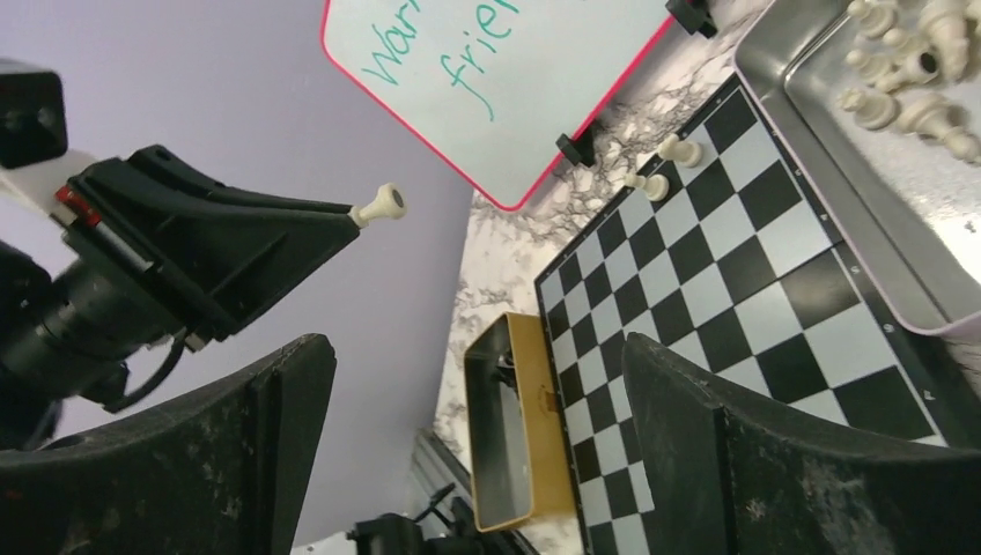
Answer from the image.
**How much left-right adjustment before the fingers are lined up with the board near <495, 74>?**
right 0.8 cm

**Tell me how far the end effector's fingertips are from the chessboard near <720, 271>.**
22.3 cm

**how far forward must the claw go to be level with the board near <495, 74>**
37.8 cm

